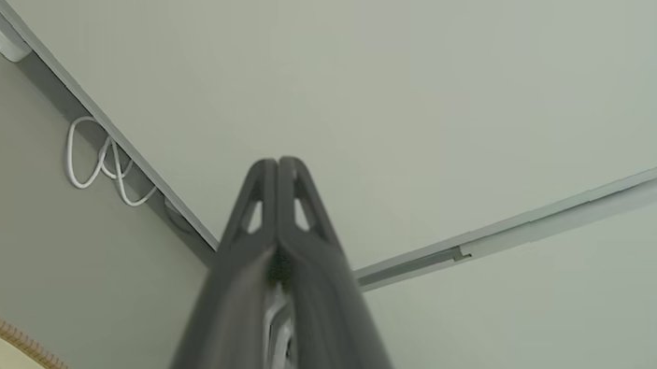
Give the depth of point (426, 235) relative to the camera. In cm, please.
about 91.0 centimetres
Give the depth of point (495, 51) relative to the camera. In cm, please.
about 68.1 centimetres
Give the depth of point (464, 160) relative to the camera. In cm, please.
about 80.2 centimetres
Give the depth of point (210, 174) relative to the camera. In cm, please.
about 80.8 centimetres
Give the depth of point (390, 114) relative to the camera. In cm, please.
about 74.3 centimetres
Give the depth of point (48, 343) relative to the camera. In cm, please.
about 58.8 centimetres
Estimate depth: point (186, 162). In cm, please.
about 79.1 centimetres
